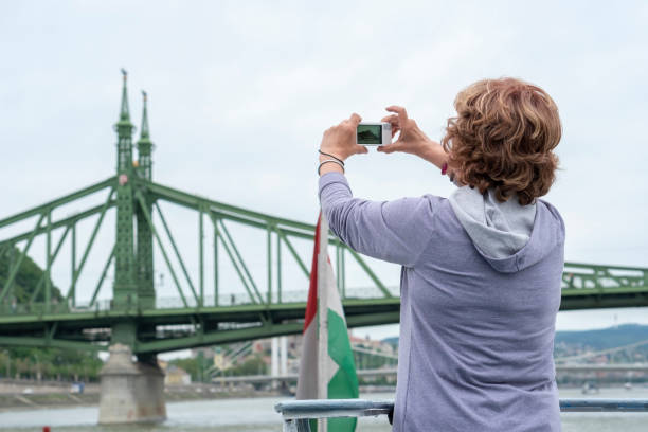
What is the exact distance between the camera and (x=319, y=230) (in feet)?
26.7

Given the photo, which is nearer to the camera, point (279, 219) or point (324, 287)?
point (324, 287)

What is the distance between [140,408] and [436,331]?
41.6 meters

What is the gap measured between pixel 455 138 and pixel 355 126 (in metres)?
0.31

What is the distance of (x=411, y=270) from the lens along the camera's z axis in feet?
6.24

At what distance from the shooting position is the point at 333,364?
7.59 m

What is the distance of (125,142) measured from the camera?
4984cm

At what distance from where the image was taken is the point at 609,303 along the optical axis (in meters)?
41.1

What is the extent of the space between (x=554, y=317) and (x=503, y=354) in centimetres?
19

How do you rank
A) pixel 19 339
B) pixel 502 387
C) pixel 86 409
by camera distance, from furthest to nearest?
pixel 86 409 → pixel 19 339 → pixel 502 387

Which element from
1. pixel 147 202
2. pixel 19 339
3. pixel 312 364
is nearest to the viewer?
pixel 312 364

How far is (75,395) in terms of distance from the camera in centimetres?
7975

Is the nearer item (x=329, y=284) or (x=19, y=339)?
(x=329, y=284)

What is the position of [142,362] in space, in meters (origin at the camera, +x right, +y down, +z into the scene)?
(-8.39, 6.78, 44.03)

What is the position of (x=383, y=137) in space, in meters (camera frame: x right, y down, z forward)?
(0.14, -0.18, 2.22)

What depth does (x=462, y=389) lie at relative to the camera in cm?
182

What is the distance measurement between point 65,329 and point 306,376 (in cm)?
4088

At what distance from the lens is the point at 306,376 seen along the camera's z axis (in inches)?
293

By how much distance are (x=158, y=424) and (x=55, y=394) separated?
3781 cm

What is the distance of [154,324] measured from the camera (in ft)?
150

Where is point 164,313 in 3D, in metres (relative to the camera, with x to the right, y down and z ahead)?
(-7.13, 4.38, 42.66)

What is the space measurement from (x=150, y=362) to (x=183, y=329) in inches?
98.9

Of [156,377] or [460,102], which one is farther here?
[156,377]
